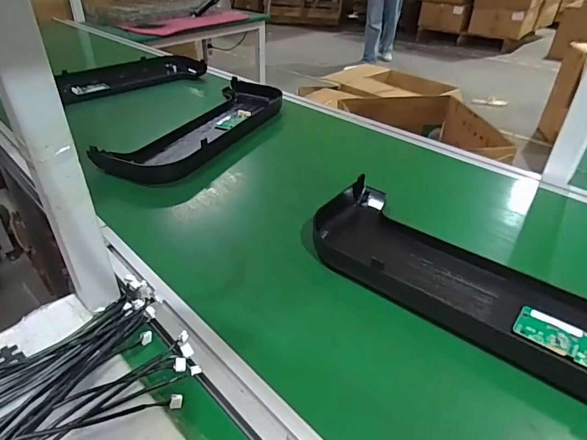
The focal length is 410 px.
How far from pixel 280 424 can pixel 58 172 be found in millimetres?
319

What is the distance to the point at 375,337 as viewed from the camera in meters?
0.467

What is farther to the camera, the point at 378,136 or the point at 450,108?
the point at 450,108

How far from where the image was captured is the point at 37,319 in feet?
1.495

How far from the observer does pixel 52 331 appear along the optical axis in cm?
44.2

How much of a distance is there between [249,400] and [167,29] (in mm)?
1996

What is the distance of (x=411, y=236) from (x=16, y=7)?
53.1 centimetres

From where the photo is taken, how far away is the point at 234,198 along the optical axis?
28.31 inches

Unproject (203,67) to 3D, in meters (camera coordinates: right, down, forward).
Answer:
(-0.282, -0.474, 1.258)

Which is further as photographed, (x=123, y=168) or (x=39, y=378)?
(x=123, y=168)

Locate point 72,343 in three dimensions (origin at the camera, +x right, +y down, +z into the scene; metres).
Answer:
(-0.236, 0.132, 0.420)

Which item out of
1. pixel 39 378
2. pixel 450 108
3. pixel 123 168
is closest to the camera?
pixel 39 378

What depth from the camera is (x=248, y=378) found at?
1.366 ft

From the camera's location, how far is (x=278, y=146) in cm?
89.0

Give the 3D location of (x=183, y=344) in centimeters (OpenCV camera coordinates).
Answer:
(-11.9, 13.4, 43.4)

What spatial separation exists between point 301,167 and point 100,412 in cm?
59.3

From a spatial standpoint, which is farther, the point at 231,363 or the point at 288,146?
the point at 288,146

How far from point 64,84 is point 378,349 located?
113.5 cm

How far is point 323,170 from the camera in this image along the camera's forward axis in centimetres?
85.0

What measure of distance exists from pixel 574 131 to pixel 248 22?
6.174 ft

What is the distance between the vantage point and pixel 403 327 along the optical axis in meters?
0.469

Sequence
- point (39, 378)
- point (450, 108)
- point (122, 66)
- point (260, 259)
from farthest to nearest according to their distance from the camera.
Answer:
point (450, 108) > point (122, 66) > point (260, 259) > point (39, 378)

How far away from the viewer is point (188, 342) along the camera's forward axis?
1.434 feet
